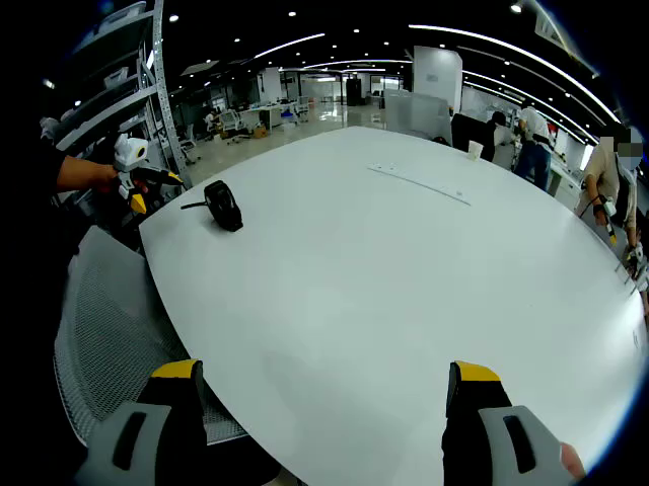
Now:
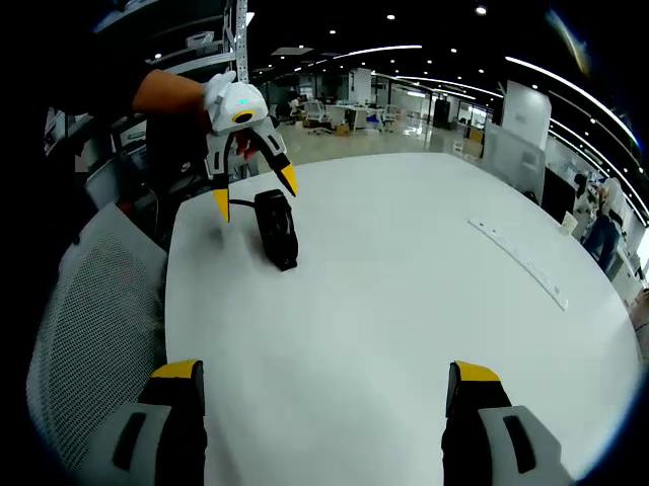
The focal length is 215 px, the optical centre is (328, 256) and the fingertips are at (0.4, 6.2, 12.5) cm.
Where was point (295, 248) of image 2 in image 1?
[239, 215]
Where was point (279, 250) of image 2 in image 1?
[228, 219]
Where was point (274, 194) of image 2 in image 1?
[217, 183]
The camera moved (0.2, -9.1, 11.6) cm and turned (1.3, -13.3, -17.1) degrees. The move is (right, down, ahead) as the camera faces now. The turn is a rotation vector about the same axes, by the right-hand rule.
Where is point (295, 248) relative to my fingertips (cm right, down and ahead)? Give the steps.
Match in image 1: (239, 215)
Lens distortion: too large to triangulate
Depth by eye ≈ 29.4 cm
Right of the camera = (x − centre x) × depth ÷ focal length = (295 − 328) × 29.4 ÷ 215 = -4.5 cm
Down from the camera = (y − centre y) × depth ÷ focal length = (248 − 256) × 29.4 ÷ 215 = -1.1 cm
Offset = (right, down, depth) − fingertips = (-4.5, -1.1, 29.4) − (0.4, 6.2, 12.5) = (-4.9, -7.3, 16.9) cm
Is that point where the fingertips would close? no
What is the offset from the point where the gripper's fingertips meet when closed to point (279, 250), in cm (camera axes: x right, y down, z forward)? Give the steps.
Match in image 1: (228, 219)
Lens distortion: too large to triangulate
Depth by eye ≈ 29.1 cm
Right of the camera = (x − centre x) × depth ÷ focal length = (279 − 328) × 29.1 ÷ 215 = -6.6 cm
Down from the camera = (y − centre y) × depth ÷ focal length = (250 − 256) × 29.1 ÷ 215 = -0.8 cm
Offset = (right, down, depth) − fingertips = (-6.6, -0.8, 29.1) − (0.4, 6.2, 12.5) = (-7.0, -7.0, 16.6) cm
Is that point where the fingertips would close? no
